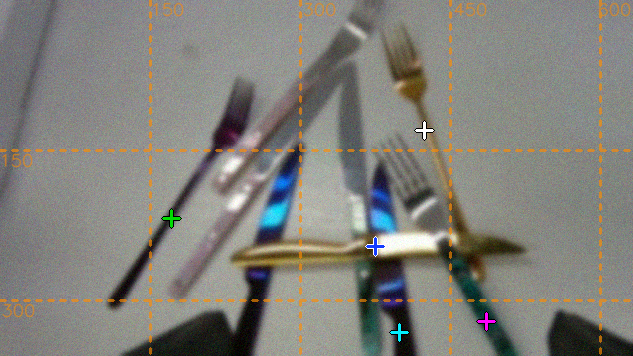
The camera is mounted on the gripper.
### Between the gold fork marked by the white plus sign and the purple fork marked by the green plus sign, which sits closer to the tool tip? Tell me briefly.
Nearer: the gold fork

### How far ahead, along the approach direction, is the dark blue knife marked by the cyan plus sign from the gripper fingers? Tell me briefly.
4.8 inches along the approach axis.

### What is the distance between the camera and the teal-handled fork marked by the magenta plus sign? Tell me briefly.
The camera is 14.2 inches from the teal-handled fork marked by the magenta plus sign.

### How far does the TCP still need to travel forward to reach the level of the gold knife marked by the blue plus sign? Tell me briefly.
6.9 inches.

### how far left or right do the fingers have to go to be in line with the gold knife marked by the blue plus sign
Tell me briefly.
0.3 inches to the left.

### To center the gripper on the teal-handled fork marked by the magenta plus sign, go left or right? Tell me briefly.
The answer is right.

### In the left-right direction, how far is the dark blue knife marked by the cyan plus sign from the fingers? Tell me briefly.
It's 0.3 inches to the right.

